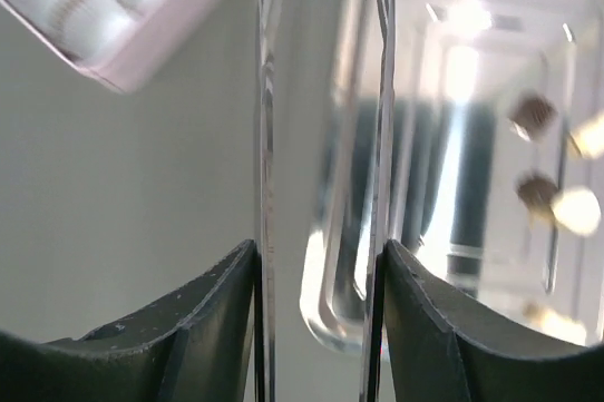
The distance between the camera and the pink box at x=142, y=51 comes out to 335 mm.
The sideways correction needed to align the end effector with the pink box is 142 mm left.
